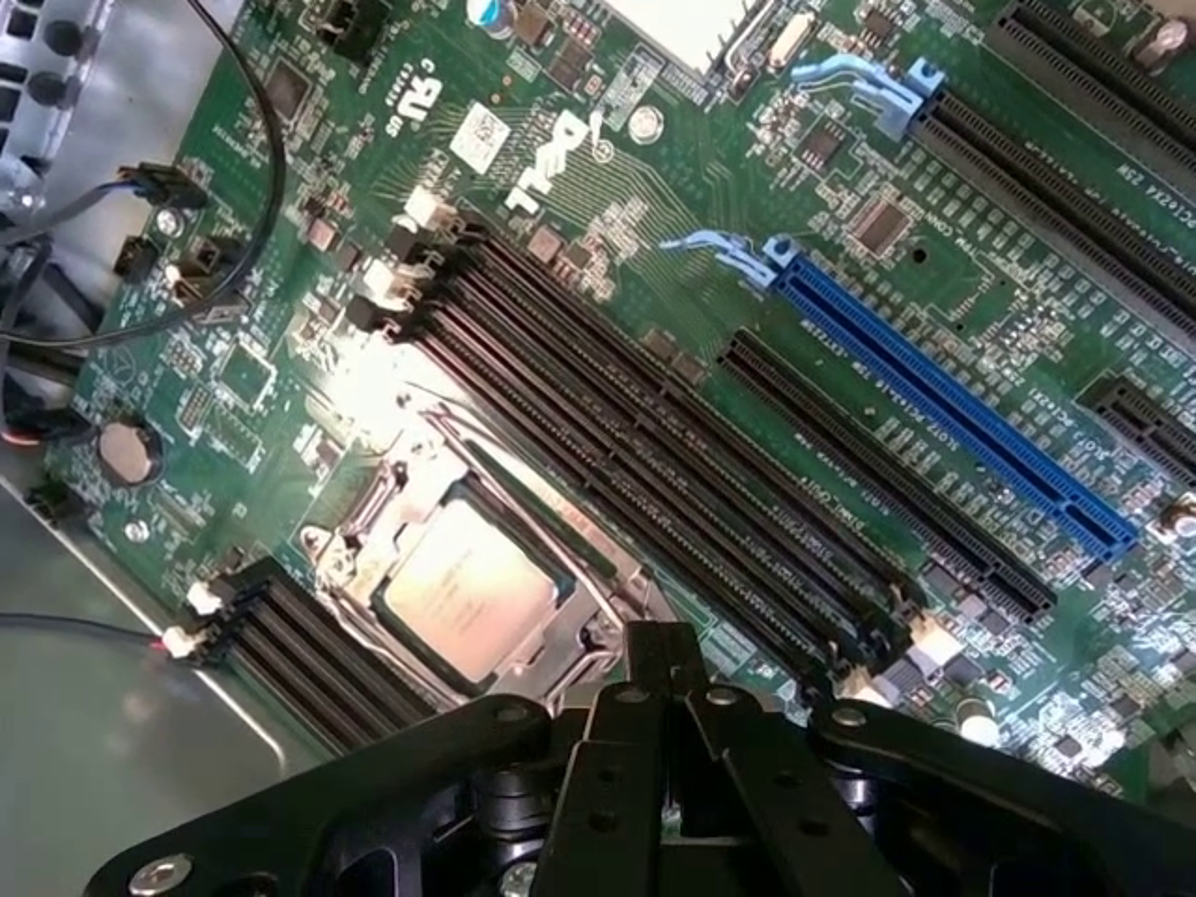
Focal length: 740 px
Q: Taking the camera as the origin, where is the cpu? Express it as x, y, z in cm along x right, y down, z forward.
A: (-3.4, 3.6, 19.9)
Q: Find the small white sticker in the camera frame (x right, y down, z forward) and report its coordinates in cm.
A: (-2.8, -7.8, 17.9)
